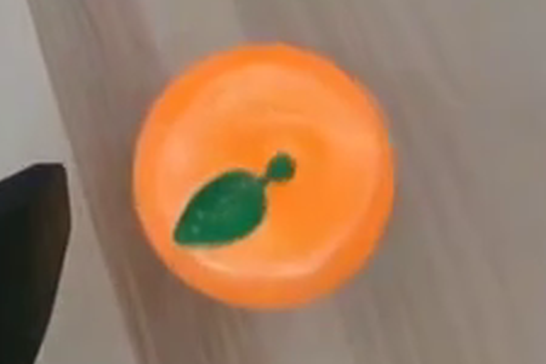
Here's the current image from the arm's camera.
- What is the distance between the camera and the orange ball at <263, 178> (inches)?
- Approximately 5.8 in
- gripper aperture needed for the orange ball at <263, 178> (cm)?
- Approximately 5.0 cm
